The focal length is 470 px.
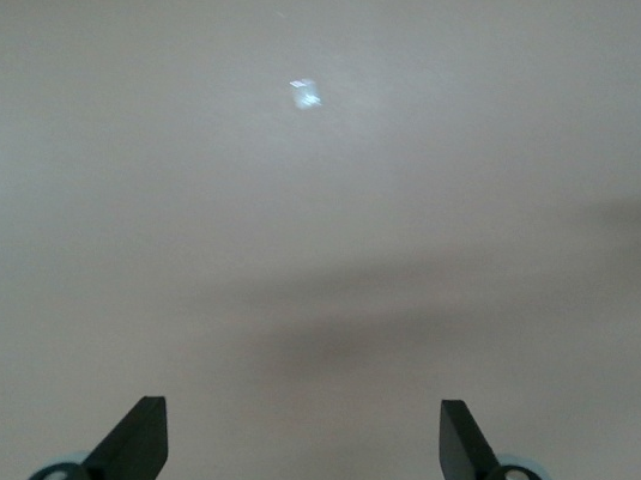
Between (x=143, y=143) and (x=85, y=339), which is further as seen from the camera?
(x=85, y=339)

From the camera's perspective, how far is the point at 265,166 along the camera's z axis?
0.544m

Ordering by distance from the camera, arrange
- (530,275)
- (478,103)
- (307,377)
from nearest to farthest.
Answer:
(478,103) < (530,275) < (307,377)

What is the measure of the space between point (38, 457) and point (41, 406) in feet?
0.243

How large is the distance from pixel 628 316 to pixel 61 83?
72.7cm

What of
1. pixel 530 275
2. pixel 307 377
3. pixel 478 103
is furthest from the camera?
pixel 307 377

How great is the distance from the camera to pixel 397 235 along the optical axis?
21.62 inches

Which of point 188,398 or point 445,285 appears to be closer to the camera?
point 445,285

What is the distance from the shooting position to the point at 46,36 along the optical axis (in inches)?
20.79

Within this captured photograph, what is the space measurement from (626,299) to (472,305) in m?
0.185

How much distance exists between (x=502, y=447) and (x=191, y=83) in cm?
58.6

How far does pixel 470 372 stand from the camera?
574mm

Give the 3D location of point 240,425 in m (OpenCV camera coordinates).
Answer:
(-0.103, 0.239, 0.602)

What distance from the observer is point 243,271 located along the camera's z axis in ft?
1.861

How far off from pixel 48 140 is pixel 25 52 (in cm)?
10.1

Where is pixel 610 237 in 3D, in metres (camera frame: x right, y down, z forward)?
(0.343, -0.003, 0.535)

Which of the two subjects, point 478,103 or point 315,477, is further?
point 315,477

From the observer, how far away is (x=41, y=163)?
55.7 centimetres

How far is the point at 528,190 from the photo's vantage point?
0.530 m

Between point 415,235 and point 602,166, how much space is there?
0.228 m

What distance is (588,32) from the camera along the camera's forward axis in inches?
19.43

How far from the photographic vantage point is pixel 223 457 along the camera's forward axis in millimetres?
612

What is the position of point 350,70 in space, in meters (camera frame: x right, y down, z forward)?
(0.034, -0.191, 0.517)
